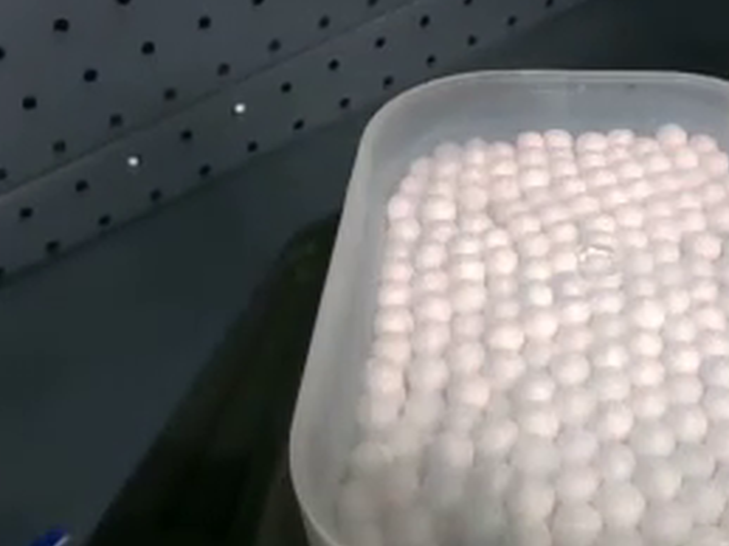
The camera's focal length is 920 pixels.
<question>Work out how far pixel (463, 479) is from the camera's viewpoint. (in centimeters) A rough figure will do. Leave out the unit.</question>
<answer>9</answer>
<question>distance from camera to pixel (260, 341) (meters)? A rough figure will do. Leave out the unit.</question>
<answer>0.11</answer>
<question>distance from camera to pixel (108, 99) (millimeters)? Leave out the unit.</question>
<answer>398</answer>
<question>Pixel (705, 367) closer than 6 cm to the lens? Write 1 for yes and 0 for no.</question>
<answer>0</answer>
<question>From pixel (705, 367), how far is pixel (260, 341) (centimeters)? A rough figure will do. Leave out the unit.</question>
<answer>5</answer>
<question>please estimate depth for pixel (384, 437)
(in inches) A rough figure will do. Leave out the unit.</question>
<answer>4</answer>
